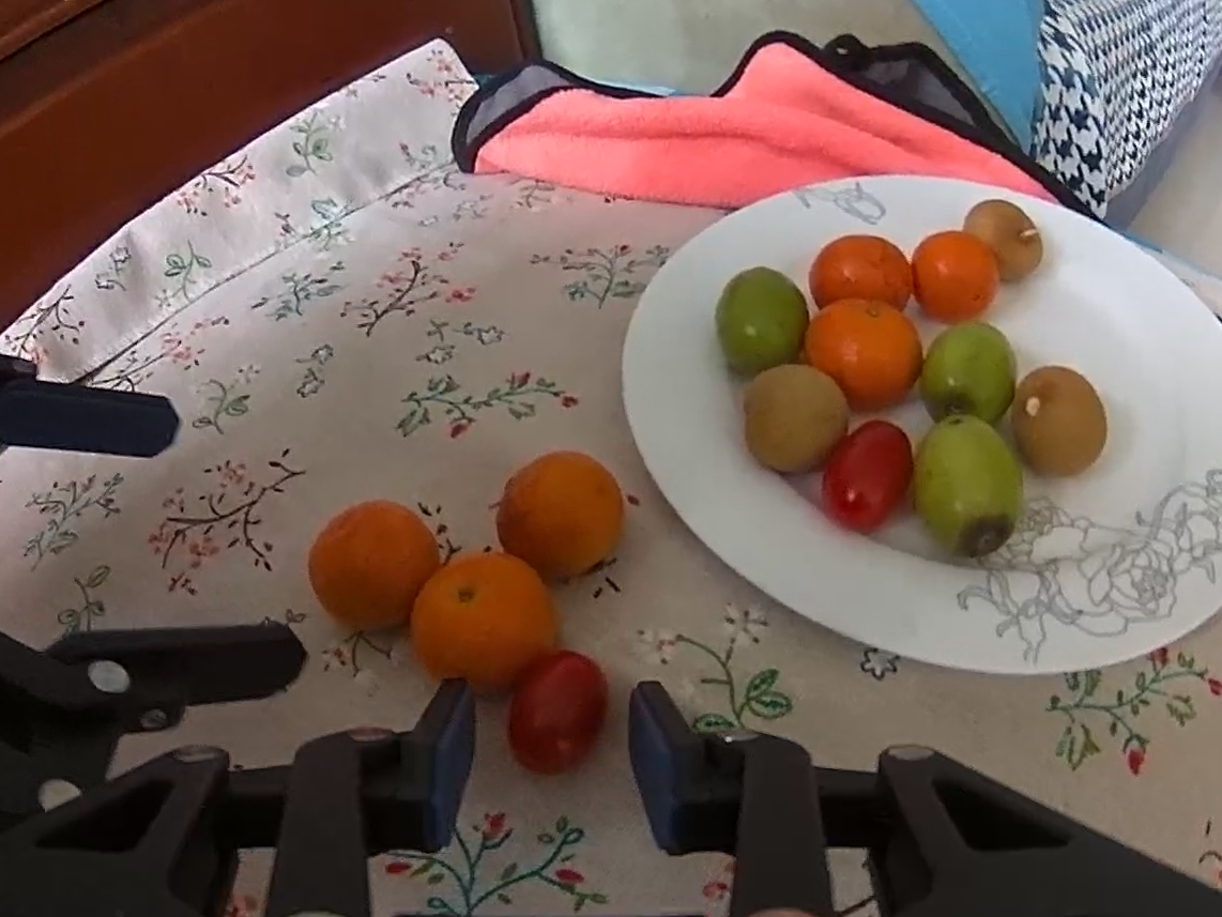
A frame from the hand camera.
vertically in the picture, does the white plate at column 1120, row 558 go down or up to reach the brown kiwi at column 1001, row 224? Return JSON. -> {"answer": "up"}
Estimate the width of the small red tomato at column 555, row 727: is it above 0.008m? Return JSON. -> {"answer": true}
Which horizontal direction does the white plate at column 1120, row 558 take toward the small red tomato at column 555, row 727 in this image, right or left? Return JSON. -> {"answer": "left"}
Going from the brown kiwi at column 1001, row 224 to the small red tomato at column 555, row 727, what are the camera-frame left/right, up/down and forward/back distances? (in m) Positive means right and down and forward. Return JSON. -> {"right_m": -0.147, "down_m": 0.138, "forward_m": -0.060}
